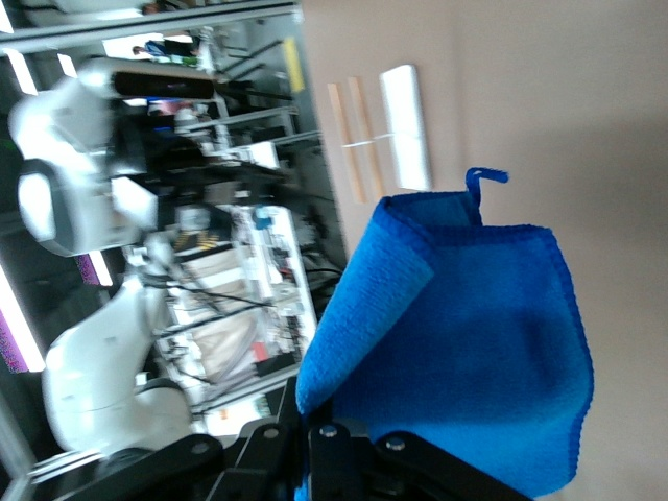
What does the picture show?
A gripper holds a blue cloth over a plain tan surface, with a white robot arm and a cluttered workspace in the background.
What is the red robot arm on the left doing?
The robot arm is white, not red.
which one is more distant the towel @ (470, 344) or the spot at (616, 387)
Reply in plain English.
From the camera's viewpoint, the farther of the towel @ (470, 344) and the spot at (616, 387) is the spot at (616, 387).
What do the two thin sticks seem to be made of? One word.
Wood
